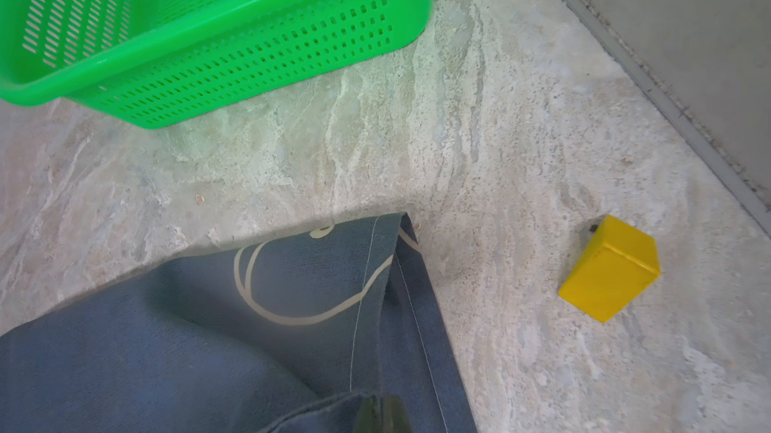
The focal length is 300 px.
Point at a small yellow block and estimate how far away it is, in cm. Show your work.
Location: (613, 271)
Edges: (589, 314), (641, 231)
Size in the image = sqrt((641 - 589)^2 + (314 - 231)^2) = 98 px
Real size ≈ 5.6 cm
Depth = focal length * real size / size in the image = 300 * 5.6 / 98 = 17.1 cm
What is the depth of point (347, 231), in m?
0.22
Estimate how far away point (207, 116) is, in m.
0.30
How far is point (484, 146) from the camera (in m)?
0.22
